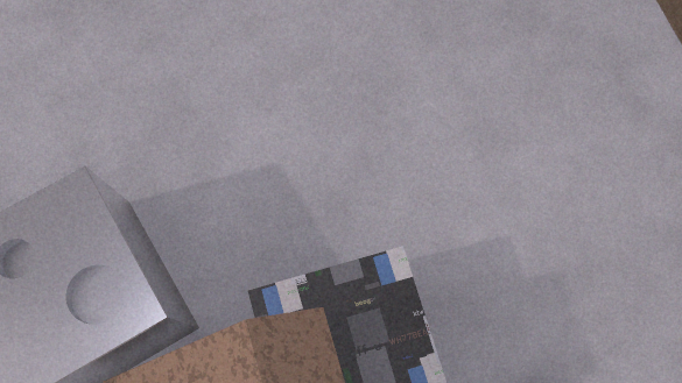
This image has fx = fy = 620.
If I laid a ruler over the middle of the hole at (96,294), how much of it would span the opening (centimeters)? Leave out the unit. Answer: 3
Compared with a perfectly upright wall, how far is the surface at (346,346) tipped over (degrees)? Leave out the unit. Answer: 90
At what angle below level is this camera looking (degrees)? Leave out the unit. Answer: 73
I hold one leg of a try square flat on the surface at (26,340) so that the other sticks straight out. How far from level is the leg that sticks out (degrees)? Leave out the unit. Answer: 90
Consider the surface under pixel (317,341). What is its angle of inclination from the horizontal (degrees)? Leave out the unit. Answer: 48
